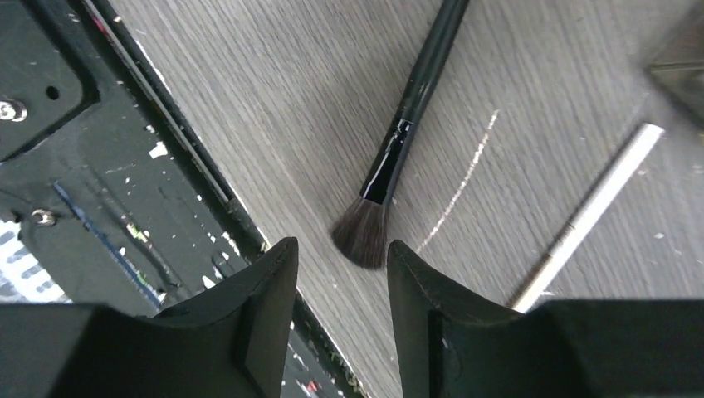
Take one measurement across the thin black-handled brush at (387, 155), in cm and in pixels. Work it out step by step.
Real size: about 10.8 cm
Endpoints: (353, 262), (426, 38)
Apparent size = sqrt((426 - 353)^2 + (262 - 38)^2) = 236 px
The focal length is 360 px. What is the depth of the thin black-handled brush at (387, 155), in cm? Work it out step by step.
Depth = focal length * real size / apparent size = 360 * 10.8 / 236 = 16.5 cm
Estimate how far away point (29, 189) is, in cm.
18.1
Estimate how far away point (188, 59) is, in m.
0.160
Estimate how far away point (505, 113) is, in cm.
15.8
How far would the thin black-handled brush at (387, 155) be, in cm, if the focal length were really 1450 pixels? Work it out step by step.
Depth = focal length * real size / apparent size = 1450 * 10.8 / 236 = 66.4 cm
